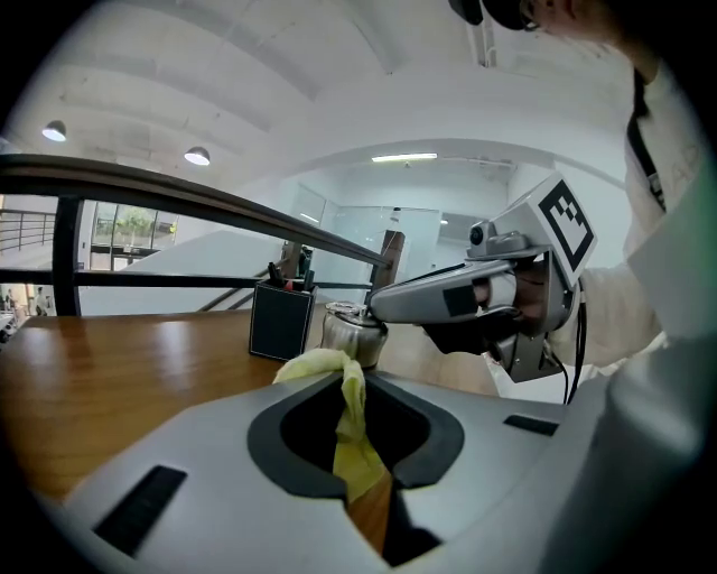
Locate the shiny cylinder and estimate the distance from the camera (m). Answer: 353,333, 0.12 m
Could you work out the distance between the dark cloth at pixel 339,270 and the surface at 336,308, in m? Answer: not in frame
Who's farther from the camera here, the surface at 355,278 or the surface at 205,212? Answer: surface at 355,278
What distance is the surface at 300,178 from the camera at, in m? Answer: 3.14
Point to a yellow cloth. Answer: 348,425
